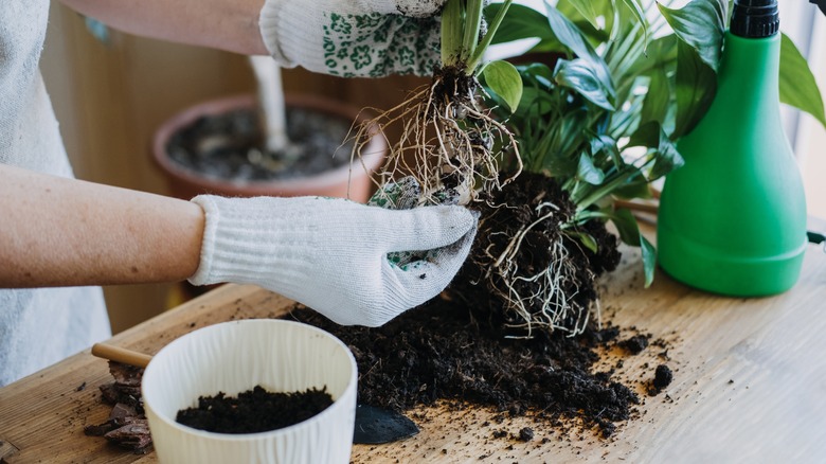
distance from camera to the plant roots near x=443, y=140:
37 inches
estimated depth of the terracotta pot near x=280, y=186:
59 inches
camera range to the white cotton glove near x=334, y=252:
33 inches
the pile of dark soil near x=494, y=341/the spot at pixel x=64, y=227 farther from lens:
the pile of dark soil near x=494, y=341
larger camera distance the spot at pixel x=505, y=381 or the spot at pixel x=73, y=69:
the spot at pixel x=73, y=69
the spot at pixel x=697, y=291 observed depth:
41 inches
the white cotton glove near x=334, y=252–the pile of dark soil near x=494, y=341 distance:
8 inches
